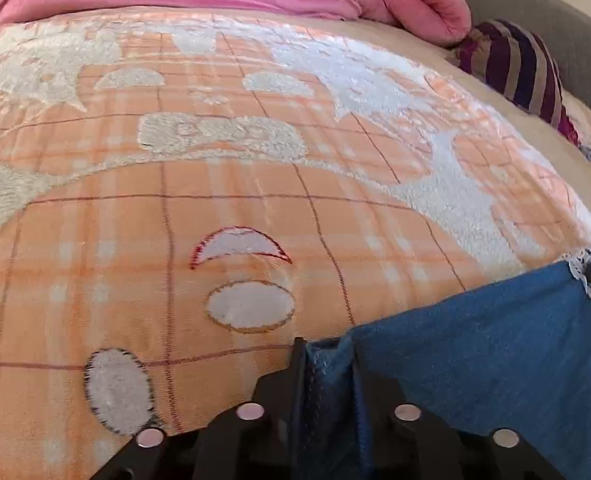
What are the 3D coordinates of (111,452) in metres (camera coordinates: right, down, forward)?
(-0.061, 0.065, 0.075)

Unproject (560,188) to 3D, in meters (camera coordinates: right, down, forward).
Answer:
(0.337, -0.077, 0.314)

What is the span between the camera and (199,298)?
0.396ft

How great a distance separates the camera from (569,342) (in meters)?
0.14

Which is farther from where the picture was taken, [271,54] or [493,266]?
[271,54]

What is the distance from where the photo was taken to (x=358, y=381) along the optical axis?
0.09 m

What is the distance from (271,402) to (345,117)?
0.760 ft

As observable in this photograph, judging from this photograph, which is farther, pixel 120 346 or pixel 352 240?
pixel 352 240

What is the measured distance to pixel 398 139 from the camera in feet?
0.84

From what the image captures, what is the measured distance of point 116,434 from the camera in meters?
0.08

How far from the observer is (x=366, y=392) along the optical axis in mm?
82

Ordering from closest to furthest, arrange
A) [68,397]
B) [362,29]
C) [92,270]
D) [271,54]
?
[68,397] < [92,270] < [271,54] < [362,29]

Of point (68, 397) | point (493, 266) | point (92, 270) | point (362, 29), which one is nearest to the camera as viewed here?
point (68, 397)

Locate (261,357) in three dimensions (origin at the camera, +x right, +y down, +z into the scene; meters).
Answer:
(-0.013, 0.042, 0.113)

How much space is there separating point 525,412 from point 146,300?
17.2 cm

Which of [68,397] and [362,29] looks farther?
[362,29]

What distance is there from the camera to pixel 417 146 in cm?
25.9

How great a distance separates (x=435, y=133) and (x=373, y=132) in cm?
9.0

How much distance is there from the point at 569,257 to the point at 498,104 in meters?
0.57

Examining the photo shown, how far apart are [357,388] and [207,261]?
0.08 meters

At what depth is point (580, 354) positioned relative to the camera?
0.13 metres

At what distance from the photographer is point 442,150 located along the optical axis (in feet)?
0.89

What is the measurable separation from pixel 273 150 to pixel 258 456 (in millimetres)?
169
